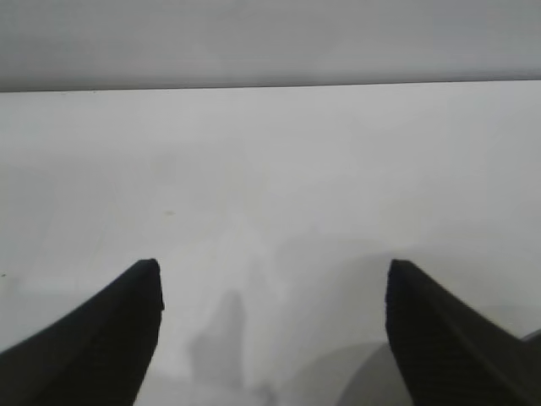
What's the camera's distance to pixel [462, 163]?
~15.1 in
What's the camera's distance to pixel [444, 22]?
~14.0 in
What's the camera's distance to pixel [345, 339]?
~11.1 in
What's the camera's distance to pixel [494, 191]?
~15.1 in
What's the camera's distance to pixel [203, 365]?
~9.8 in
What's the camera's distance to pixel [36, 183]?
~10.2 in
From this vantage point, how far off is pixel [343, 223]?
~12.5 in
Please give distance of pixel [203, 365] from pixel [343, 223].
~5.4 in
